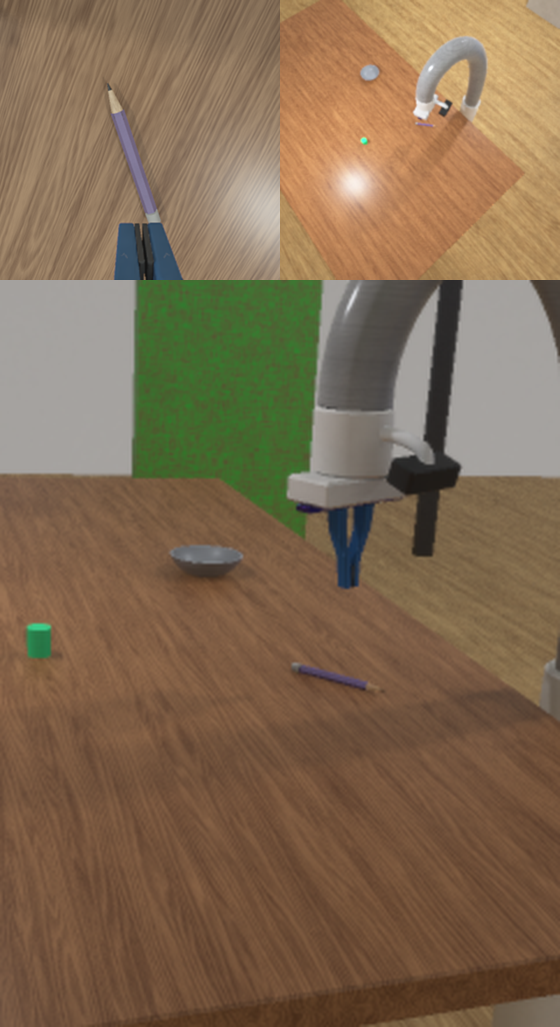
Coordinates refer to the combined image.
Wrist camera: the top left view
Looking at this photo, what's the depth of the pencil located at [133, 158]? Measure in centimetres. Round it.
22 centimetres
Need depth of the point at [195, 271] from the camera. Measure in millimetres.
257 millimetres
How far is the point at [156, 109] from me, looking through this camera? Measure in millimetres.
217 millimetres
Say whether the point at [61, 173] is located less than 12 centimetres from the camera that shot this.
no
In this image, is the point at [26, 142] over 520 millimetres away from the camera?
no
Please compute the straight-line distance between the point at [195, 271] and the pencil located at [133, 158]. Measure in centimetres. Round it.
11 centimetres
